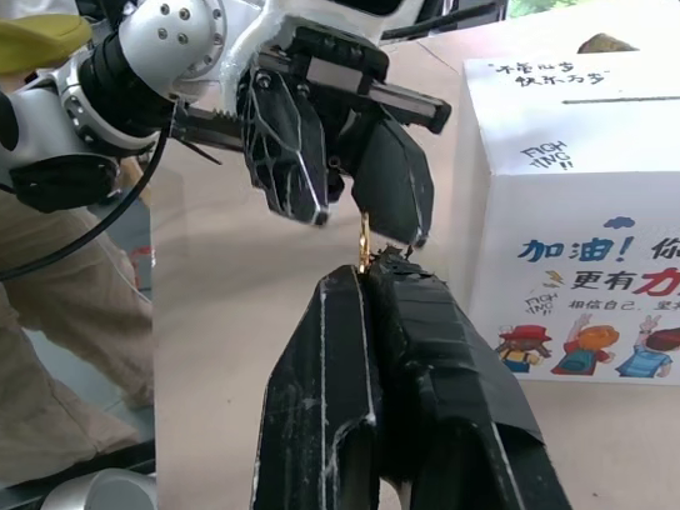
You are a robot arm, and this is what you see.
**Question:** Checking: how far is point (479, 99) from point (481, 276)?
A) 15.5 cm B) 9.5 cm
**Answer:** B

**Question:** what depth is point (479, 99) at
A) 15.5 cm B) 26.2 cm
**Answer:** B

**Question:** Who's closer to the camera, point (161, 216) or point (629, 65)?
A) point (161, 216) B) point (629, 65)
**Answer:** B

**Question:** From the camera, how far is point (200, 231)?
A) 24.5 cm B) 14.8 cm C) 40.8 cm
**Answer:** C

